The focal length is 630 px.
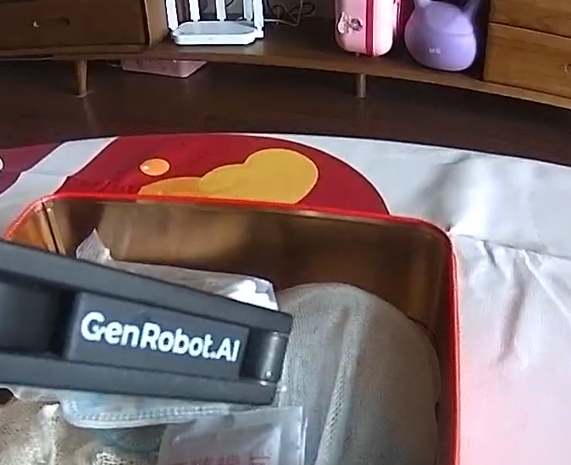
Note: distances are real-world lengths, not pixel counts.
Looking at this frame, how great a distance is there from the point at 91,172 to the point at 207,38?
127.8 cm

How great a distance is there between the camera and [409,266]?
0.806ft

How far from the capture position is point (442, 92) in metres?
1.63

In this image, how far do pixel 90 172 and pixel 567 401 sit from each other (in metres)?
0.31

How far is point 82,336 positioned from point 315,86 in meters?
1.63

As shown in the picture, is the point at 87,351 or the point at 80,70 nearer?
the point at 87,351

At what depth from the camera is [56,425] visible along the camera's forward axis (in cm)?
17.9

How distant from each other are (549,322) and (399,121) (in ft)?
4.18

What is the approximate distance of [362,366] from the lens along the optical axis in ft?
0.64

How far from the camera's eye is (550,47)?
49.69 inches

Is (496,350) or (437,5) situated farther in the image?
(437,5)

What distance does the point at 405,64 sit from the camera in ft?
4.72

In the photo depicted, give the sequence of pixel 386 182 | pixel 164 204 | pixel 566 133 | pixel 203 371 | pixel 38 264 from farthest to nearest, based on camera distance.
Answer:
pixel 566 133 > pixel 386 182 > pixel 164 204 > pixel 203 371 > pixel 38 264

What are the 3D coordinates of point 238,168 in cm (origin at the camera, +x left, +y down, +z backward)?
(2.9, -4.0, -39.5)

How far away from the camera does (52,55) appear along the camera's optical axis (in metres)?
1.64

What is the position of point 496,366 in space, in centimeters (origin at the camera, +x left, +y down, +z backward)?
(-9.2, 5.5, -25.6)

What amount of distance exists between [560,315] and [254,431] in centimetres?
18.4

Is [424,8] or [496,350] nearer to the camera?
[496,350]

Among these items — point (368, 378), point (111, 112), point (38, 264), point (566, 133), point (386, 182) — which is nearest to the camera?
point (38, 264)

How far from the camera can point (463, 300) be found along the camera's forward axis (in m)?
0.29

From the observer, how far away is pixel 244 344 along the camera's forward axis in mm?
112

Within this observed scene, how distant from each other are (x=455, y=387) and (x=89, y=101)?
1.67 metres

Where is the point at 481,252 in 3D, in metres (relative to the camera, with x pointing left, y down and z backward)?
(-0.102, 0.008, -0.319)
